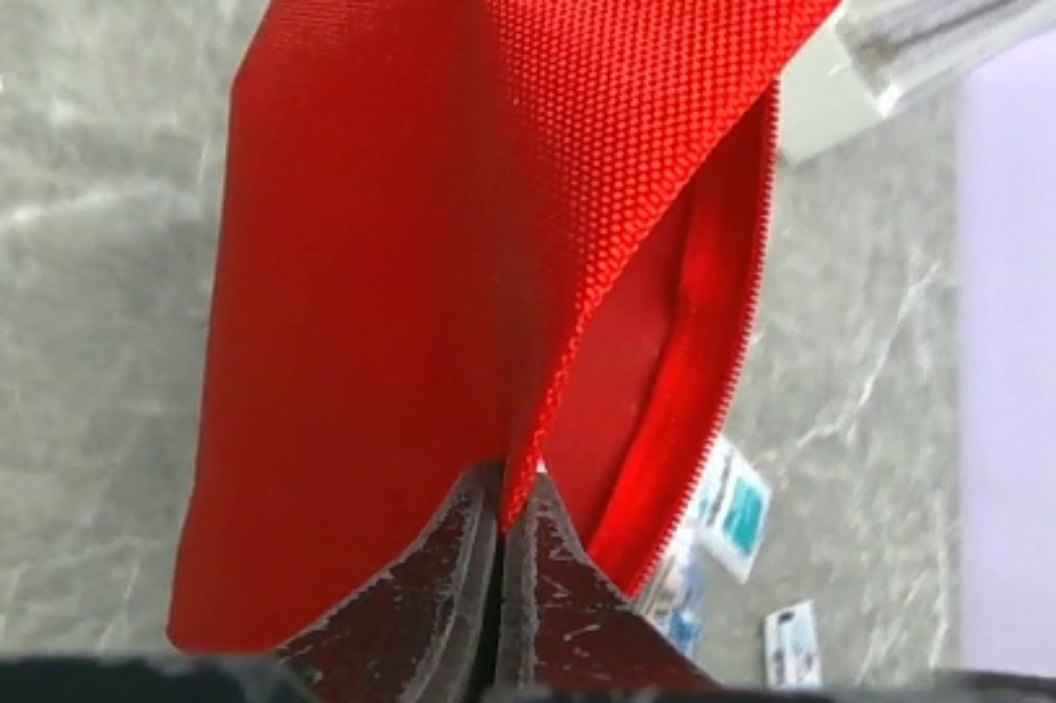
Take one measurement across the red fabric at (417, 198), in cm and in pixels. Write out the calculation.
True size ≈ 9.9 cm
Edges: (232, 124), (745, 330)
Size in pixels = √((745 - 232)² + (330 - 124)²) = 553 px
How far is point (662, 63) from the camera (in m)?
0.121
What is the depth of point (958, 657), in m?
0.744
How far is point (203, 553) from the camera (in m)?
0.213
